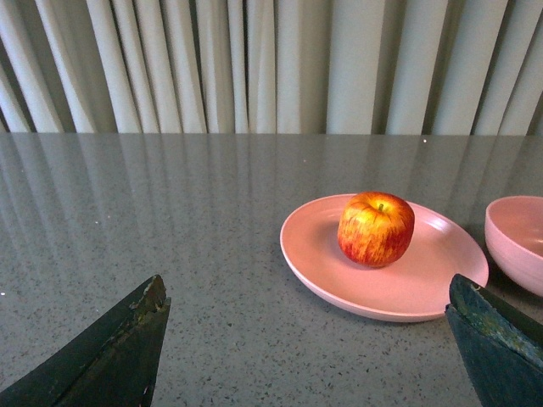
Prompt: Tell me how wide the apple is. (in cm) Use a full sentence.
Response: The real-world width of the apple is close to 6.5 centimetres.

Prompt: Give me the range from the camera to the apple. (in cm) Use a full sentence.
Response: Looking through the camera, the apple is about 29.8 centimetres away.

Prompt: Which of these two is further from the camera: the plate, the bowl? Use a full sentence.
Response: Of the pair the plate and the bowl, the one farther out is the bowl.

